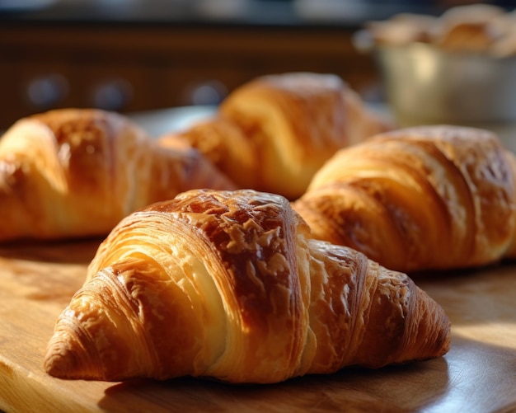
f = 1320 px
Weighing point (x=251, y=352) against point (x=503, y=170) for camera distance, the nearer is point (x=251, y=352).
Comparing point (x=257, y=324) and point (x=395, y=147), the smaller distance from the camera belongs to point (x=257, y=324).
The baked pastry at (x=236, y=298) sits 47.2cm from the camera.
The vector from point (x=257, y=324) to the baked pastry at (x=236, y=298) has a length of 1.2cm.
